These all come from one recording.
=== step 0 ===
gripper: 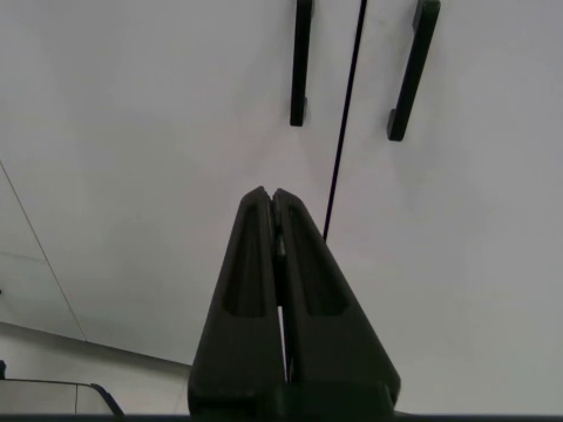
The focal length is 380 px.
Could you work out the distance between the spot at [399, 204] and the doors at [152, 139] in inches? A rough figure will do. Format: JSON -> {"estimate_in": 10}
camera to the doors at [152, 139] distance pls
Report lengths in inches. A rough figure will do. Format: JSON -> {"estimate_in": 15}
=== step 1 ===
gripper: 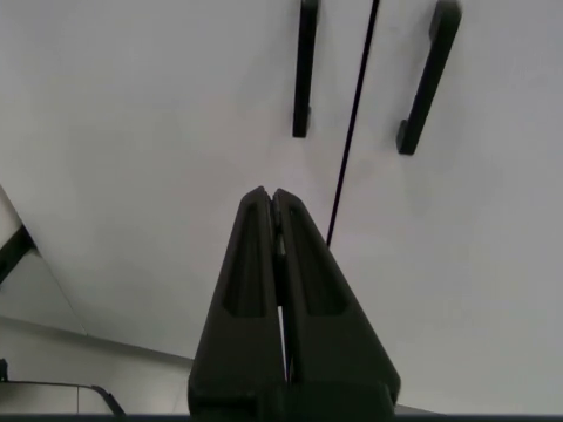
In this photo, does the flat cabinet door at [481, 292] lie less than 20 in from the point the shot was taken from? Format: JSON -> {"estimate": true}
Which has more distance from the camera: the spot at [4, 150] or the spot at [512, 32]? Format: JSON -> {"estimate": "spot at [4, 150]"}
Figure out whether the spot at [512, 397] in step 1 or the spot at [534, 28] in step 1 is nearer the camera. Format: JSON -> {"estimate": "spot at [534, 28] in step 1"}
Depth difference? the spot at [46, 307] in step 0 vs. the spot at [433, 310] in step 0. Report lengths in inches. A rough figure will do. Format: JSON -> {"estimate_in": 6}
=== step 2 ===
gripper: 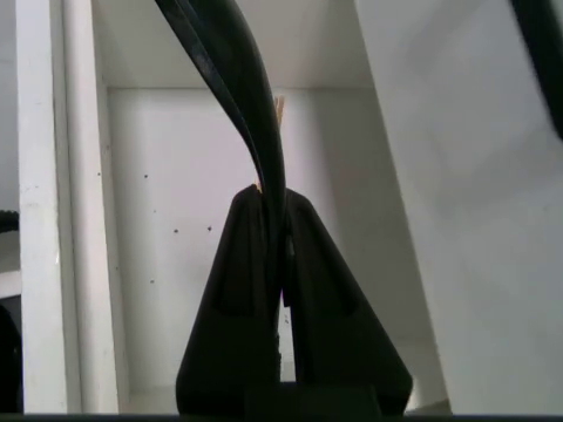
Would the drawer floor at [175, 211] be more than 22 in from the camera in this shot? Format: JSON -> {"estimate": false}
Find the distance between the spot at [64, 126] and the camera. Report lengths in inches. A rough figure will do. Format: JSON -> {"estimate_in": 8}
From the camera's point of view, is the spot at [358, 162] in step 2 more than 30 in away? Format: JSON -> {"estimate": false}
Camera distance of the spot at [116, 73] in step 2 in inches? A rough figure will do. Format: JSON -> {"estimate_in": 14}
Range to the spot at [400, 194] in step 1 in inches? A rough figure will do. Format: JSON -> {"estimate_in": 14}
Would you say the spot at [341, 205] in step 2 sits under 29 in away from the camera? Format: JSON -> {"estimate": true}
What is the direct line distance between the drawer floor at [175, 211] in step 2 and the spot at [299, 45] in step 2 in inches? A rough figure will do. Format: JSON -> {"estimate_in": 8}
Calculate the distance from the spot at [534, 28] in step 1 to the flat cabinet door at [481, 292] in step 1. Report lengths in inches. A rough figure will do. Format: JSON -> {"estimate_in": 10}
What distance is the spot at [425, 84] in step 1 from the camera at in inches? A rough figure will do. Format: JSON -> {"estimate_in": 11}
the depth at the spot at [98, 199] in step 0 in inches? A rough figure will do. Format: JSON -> {"estimate_in": 17}
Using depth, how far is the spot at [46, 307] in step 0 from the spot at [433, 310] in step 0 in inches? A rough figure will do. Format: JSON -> {"estimate_in": 24}
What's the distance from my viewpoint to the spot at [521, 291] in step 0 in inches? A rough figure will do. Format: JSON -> {"estimate_in": 17}
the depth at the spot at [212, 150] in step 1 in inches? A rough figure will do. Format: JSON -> {"estimate_in": 14}
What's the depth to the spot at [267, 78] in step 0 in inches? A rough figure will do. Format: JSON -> {"estimate_in": 13}
